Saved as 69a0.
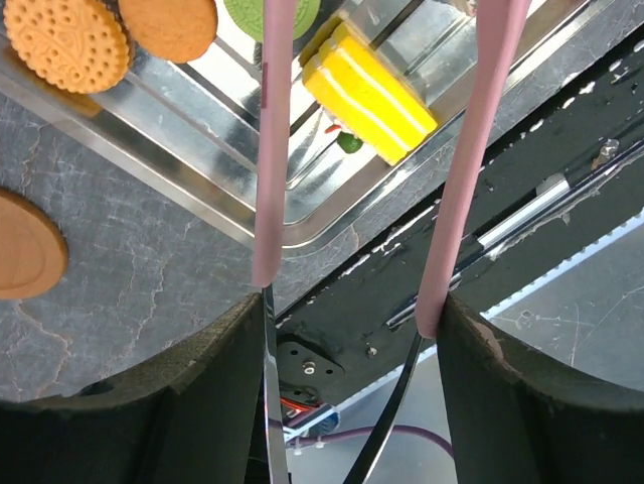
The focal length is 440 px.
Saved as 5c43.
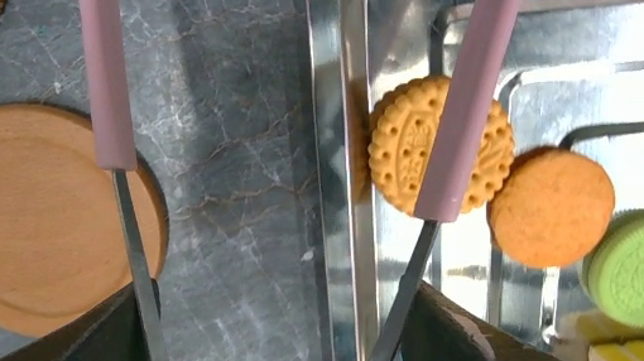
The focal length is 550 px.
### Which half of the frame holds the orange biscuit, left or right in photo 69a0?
Left.

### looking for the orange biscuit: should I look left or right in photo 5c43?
Right.

